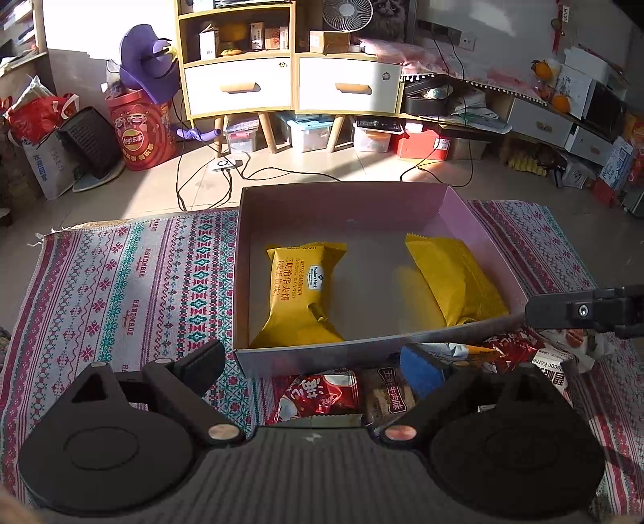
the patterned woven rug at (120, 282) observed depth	10.5 inches
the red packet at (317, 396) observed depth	7.2 inches
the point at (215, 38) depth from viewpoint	28.1 inches
